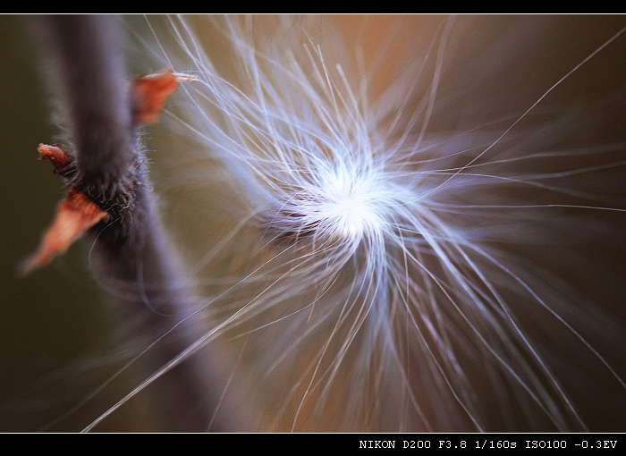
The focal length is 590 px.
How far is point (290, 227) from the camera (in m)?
0.05
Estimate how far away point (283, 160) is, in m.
0.05
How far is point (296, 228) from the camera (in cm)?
4.6
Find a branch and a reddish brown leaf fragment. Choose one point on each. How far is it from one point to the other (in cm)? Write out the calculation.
Branch: pixel (123, 205), depth: about 3.5 cm
Reddish brown leaf fragment: pixel (65, 228), depth: about 3.2 cm
Gap in the image plane: about 0.3 cm
Depth gap = 3.5 - 3.2 = 0.3 cm
Total distance = sqrt(gap in the image plane^2 + depth gap^2) = sqrt(0.3^2 + 0.3^2) = 0.4 cm
